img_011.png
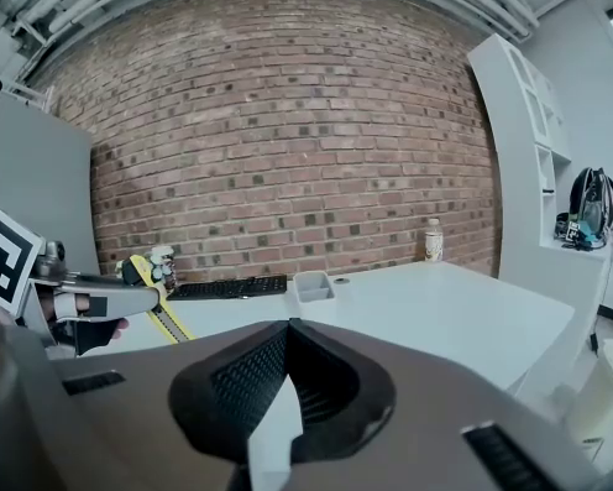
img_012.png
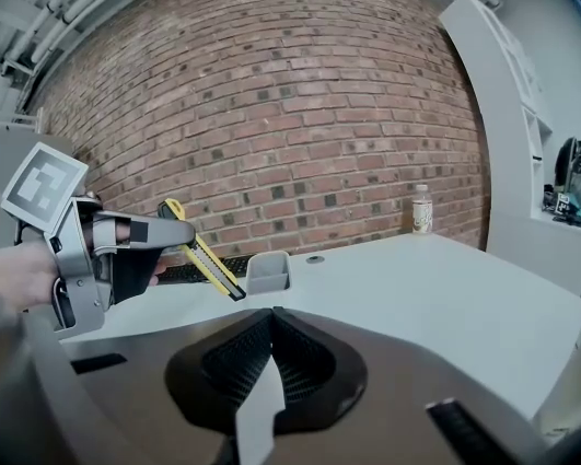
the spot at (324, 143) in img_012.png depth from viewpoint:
520 millimeters
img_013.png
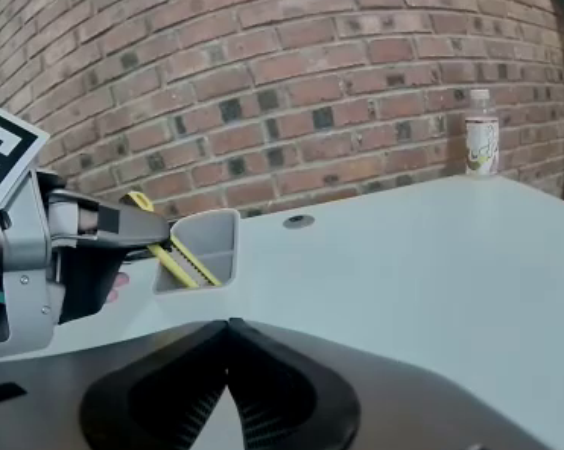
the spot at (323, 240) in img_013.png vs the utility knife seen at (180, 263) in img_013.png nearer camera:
the utility knife seen at (180, 263) in img_013.png
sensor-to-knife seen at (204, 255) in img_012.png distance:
186 millimeters
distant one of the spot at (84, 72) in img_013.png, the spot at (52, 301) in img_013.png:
the spot at (84, 72) in img_013.png
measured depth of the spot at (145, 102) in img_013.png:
380 millimeters
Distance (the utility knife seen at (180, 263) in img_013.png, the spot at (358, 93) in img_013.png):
452 millimeters
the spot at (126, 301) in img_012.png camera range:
370 millimeters
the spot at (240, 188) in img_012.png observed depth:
535 millimeters
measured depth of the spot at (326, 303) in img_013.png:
245 millimeters
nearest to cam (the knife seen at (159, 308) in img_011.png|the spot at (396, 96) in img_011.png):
the knife seen at (159, 308) in img_011.png
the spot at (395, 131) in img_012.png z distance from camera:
523 millimeters
